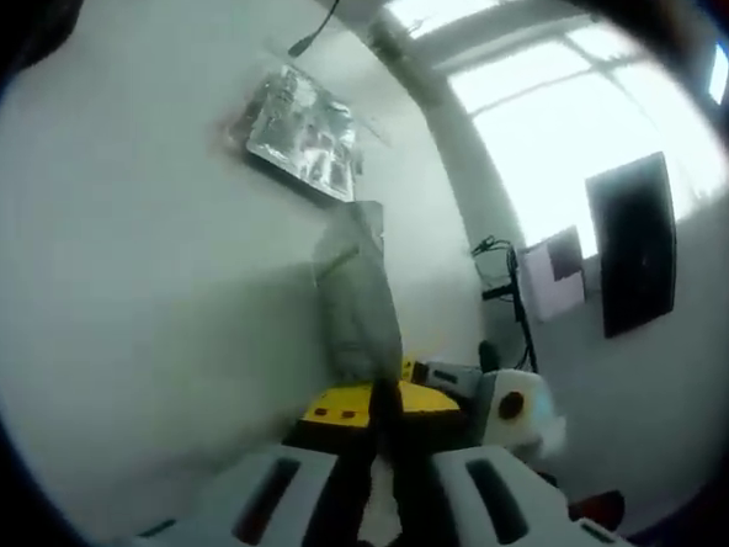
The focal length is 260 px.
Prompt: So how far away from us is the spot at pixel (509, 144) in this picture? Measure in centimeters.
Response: roughly 122.7 centimeters

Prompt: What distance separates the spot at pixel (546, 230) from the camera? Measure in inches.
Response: roughly 42.0 inches

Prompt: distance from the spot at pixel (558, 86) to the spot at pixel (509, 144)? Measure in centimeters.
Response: roughly 63.9 centimeters

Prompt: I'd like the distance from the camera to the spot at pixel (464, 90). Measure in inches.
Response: roughly 56.9 inches

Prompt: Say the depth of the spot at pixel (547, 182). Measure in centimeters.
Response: roughly 107.3 centimeters

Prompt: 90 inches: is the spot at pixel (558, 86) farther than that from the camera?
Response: nope

